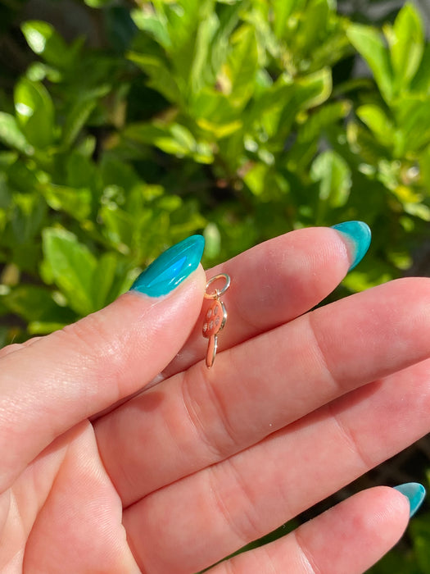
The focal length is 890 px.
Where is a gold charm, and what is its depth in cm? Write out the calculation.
Pixel: (215, 317)
Edges: (208, 368), (221, 273)
Size in the image = √((221 − 208)² + (368 − 273)²) = 96 px
True size ≈ 1.9 cm
Distance = focal length × true size ÷ size in the image = 890 × 1.9 ÷ 96 = 17.6 cm
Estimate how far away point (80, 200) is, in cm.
20.3
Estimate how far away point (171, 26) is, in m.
0.19
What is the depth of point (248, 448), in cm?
18.6
